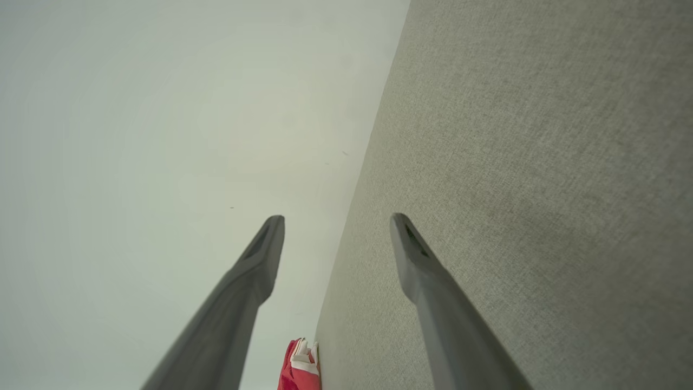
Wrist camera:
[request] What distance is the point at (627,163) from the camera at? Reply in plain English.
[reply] The range from the camera to the point at (627,163) is 4.0 in.
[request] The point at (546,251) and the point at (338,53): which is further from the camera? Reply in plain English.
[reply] Measured from the camera, the farther of the point at (546,251) and the point at (338,53) is the point at (338,53).
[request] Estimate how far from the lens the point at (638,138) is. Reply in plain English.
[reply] The camera sees the point at (638,138) at a depth of 3.9 in.
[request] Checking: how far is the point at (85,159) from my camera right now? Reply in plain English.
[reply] The point at (85,159) appears at a camera distance of 22.3 in.
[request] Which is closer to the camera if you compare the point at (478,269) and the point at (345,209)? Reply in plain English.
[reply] For the point at (478,269) versus the point at (345,209), closer to the camera is the point at (478,269).
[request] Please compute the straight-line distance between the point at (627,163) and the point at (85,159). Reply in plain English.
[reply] From the point at (627,163) to the point at (85,159) it is 33.1 in.
